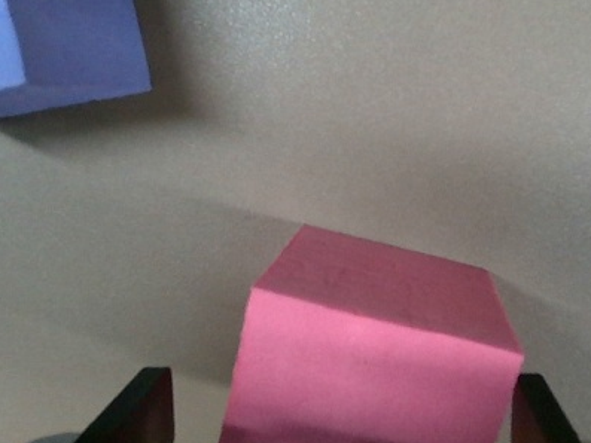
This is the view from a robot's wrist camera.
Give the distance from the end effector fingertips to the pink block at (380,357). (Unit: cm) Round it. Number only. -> 5
